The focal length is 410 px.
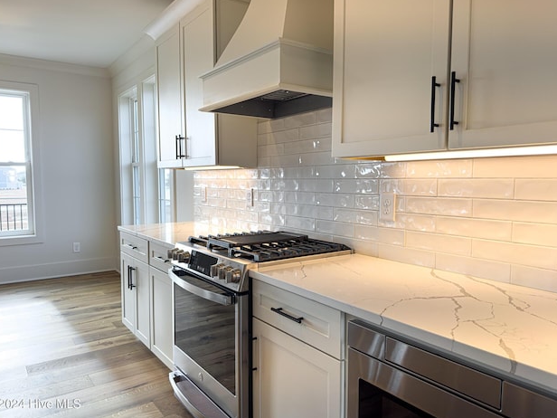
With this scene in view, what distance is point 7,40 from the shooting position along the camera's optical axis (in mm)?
4158

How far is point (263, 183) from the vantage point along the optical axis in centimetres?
264

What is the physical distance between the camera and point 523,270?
139 cm

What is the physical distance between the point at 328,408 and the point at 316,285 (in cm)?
40

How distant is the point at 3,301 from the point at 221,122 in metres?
3.37

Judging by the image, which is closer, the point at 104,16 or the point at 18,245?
the point at 104,16

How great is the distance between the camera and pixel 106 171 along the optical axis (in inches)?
215

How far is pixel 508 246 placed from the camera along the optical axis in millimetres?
1429

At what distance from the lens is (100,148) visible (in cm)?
540

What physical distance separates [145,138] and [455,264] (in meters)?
3.70

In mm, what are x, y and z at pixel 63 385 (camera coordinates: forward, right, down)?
(2522, -1335, 1098)

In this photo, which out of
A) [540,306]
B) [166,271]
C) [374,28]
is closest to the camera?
[540,306]

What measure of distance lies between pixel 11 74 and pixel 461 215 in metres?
5.23

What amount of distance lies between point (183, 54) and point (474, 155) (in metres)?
2.08

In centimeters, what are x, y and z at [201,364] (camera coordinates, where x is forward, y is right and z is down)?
(208, -40, 79)

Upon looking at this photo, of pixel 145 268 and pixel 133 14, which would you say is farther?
pixel 133 14

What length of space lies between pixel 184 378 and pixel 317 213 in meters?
1.19

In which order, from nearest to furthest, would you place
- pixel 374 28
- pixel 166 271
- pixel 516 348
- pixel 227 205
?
pixel 516 348 < pixel 374 28 < pixel 166 271 < pixel 227 205

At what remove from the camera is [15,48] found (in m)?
4.43

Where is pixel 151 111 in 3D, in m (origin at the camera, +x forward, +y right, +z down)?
(4.40, -1.38, -1.06)

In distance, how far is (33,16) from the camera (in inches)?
139

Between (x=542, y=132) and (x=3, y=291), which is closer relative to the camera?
(x=542, y=132)

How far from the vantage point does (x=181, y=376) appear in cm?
231
